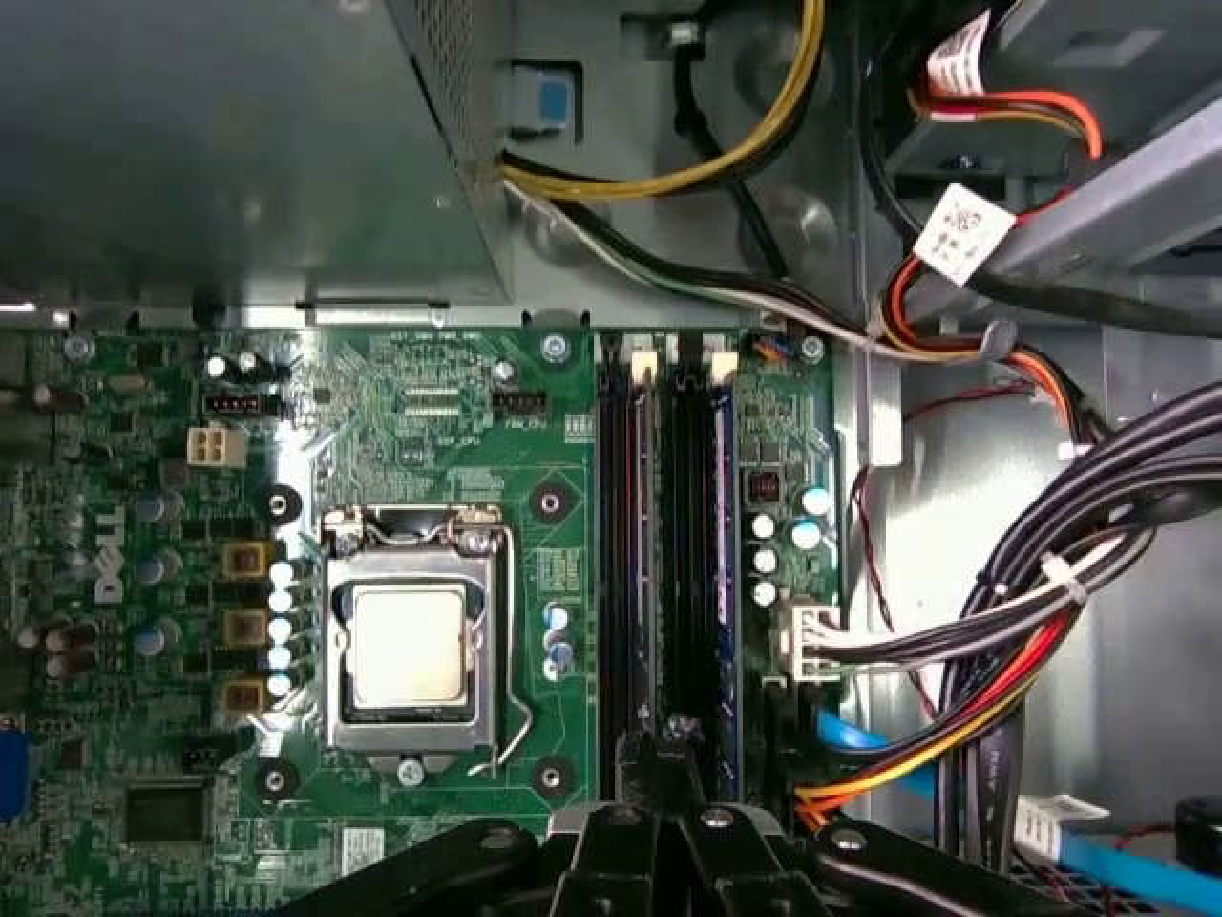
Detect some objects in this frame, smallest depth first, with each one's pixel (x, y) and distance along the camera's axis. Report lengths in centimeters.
black cable bundle: [1131, 484], 15.3 cm
yellow cable: [951, 740], 16.0 cm
blue cable: [1148, 879], 17.3 cm
white power connector: [797, 642], 18.8 cm
black RAM module: [724, 457], 19.5 cm
white power connector: [210, 446], 19.8 cm
silver CPU processor: [417, 610], 20.3 cm
black cable bundle: [577, 213], 20.3 cm
green computer motherboard: [283, 614], 20.4 cm

